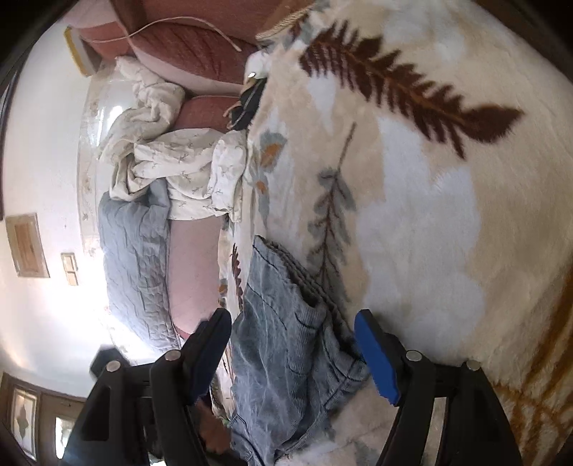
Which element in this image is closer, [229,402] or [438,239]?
[438,239]

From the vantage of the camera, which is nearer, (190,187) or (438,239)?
(438,239)

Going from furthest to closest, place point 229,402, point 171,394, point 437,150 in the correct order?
point 229,402 > point 437,150 > point 171,394

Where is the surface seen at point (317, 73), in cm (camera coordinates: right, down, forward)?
(2.4, -15.8, 14.5)

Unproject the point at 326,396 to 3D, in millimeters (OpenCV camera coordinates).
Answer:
(27, 105, 135)

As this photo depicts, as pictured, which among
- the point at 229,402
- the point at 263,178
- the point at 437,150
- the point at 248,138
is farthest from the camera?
the point at 229,402

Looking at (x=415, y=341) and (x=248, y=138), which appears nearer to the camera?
(x=415, y=341)

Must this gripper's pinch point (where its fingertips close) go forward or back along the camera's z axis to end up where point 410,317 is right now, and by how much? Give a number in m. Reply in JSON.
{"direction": "back", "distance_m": 0.035}

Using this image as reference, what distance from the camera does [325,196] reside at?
0.162 meters

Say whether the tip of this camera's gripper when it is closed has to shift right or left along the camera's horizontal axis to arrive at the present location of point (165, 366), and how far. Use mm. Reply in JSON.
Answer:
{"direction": "left", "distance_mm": 48}

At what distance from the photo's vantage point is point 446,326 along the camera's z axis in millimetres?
75

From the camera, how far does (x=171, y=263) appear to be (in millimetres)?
557

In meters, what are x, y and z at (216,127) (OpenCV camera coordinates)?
(-0.163, -0.280, 0.413)

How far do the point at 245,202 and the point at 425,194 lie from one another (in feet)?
1.048

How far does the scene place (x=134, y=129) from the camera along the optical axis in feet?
1.235

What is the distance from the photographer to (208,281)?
1.913 feet

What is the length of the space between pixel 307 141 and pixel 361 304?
0.474 feet

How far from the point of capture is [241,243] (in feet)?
1.285

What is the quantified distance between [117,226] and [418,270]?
2.156 ft

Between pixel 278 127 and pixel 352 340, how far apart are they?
0.234 meters

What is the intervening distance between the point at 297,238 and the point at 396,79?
0.156 meters

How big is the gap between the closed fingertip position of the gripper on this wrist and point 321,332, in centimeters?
3.2

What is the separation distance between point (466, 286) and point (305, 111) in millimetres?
189

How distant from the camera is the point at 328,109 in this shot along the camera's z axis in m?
0.146

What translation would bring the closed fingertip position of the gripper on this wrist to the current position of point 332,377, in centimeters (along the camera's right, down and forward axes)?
(2.8, 4.8, 0.1)

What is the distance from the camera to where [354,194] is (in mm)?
133

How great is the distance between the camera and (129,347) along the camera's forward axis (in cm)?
90.4
